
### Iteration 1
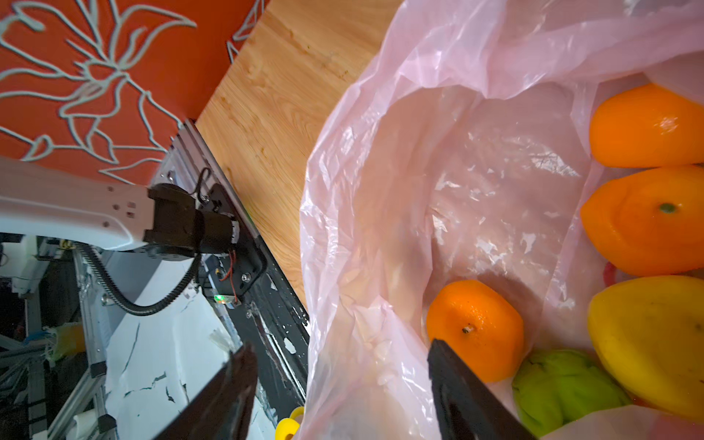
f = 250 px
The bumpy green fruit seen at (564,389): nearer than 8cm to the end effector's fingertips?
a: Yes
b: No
b

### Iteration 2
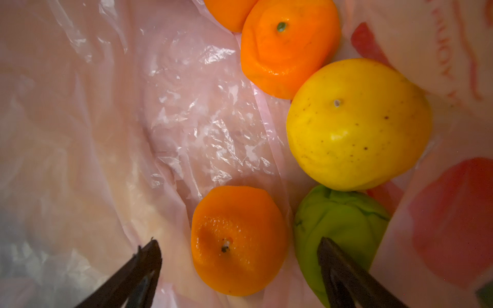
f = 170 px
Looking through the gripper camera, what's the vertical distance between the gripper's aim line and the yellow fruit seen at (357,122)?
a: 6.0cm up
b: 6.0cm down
a
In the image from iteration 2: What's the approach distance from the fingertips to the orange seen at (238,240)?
1.7cm

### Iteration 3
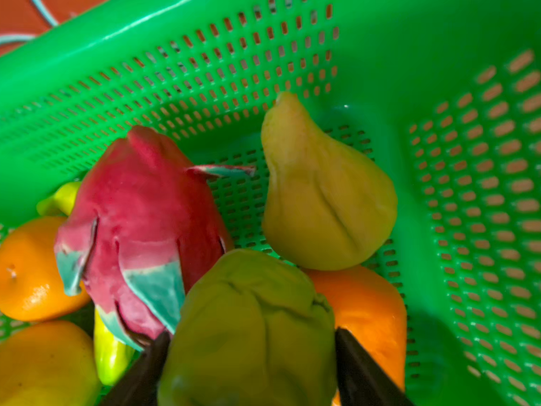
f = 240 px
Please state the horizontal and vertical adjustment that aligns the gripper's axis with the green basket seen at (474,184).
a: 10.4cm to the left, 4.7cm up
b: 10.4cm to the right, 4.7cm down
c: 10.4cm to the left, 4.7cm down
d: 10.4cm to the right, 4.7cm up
d
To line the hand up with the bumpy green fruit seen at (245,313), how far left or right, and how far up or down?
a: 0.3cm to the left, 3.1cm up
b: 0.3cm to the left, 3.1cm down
a
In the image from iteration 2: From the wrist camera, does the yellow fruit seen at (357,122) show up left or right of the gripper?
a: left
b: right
b
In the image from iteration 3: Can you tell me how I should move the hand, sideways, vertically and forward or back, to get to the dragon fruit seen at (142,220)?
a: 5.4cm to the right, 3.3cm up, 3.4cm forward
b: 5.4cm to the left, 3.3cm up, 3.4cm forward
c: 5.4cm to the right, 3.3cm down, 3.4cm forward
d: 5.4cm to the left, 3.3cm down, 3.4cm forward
b
